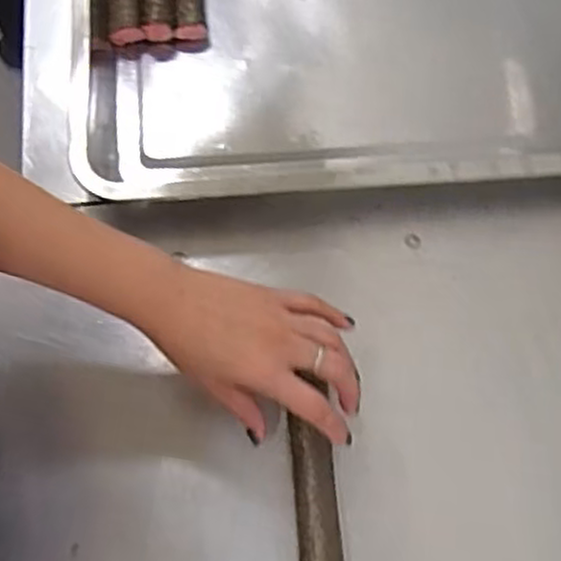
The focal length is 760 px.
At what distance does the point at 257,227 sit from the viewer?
0.586 m

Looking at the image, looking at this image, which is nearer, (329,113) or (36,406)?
(36,406)

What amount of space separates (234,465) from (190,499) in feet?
0.122

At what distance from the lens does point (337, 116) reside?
614mm

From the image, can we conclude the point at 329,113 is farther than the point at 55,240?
Yes

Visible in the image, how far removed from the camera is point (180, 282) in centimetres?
45.6

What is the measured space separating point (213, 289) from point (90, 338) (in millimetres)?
130

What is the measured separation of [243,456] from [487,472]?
0.581ft

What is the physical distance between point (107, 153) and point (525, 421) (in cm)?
37.2

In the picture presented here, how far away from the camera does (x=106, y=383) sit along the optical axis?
1.748 feet

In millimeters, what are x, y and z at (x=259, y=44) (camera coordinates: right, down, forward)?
(-18, -201, 632)

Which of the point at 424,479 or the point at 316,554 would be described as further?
the point at 424,479

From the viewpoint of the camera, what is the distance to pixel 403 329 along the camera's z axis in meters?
0.569

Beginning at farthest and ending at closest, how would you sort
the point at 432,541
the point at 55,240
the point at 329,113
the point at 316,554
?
the point at 329,113 → the point at 432,541 → the point at 316,554 → the point at 55,240

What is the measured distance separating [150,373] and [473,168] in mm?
271

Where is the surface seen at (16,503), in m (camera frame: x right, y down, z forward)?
(-0.180, 0.152, 0.512)

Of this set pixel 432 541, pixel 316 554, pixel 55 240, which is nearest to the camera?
pixel 55 240

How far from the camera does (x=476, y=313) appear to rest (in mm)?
573

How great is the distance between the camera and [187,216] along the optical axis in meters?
0.584

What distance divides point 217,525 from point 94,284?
18.6cm

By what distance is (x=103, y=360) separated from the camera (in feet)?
1.797

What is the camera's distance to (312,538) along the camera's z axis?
496 mm

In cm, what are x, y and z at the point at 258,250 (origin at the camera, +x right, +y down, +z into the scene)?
(-1.8, -2.4, 58.1)
